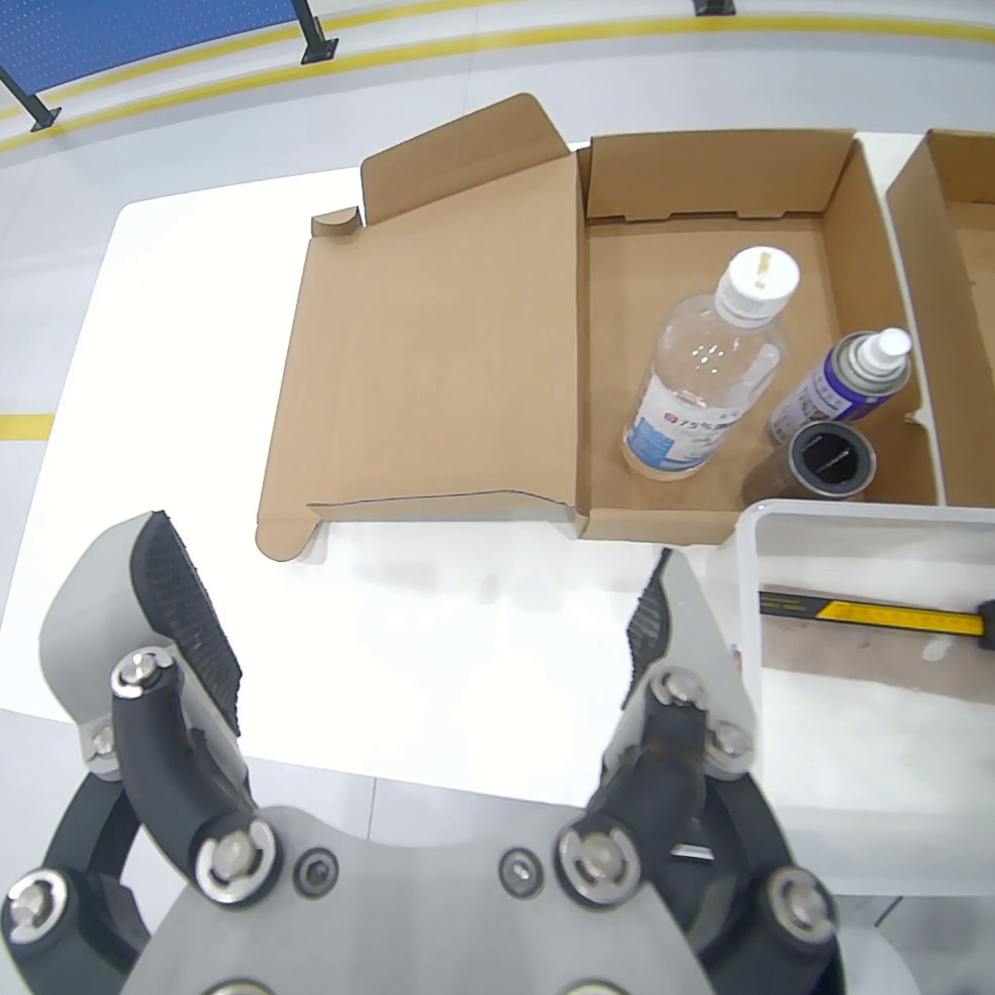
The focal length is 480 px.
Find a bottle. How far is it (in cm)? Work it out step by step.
Position in the image: (721, 345)
Opposite edges: (658, 335), (764, 388)
Apparent span = sqrt((764 - 658)^2 + (388 - 335)^2) = 119 px
Physical span ≈ 6.2 cm
Depth = focal length * physical span / apparent span = 480 * 6.2 / 119 = 25.0 cm
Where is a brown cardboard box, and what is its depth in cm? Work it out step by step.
Position in the image: (474, 338)
Opposite edges: (292, 332), (902, 307)
Apparent span = sqrt((902 - 292)^2 + (332 - 307)^2) = 611 px
Physical span ≈ 49.0 cm
Depth = focal length * physical span / apparent span = 480 * 49.0 / 611 = 38.5 cm
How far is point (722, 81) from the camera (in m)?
1.38
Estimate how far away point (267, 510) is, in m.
0.42
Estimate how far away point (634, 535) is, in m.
0.35
